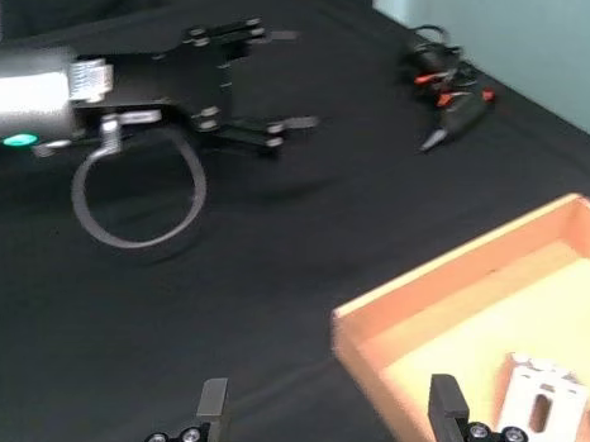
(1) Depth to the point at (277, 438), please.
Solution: approximately 273 mm
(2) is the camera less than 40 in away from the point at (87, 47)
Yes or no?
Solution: yes
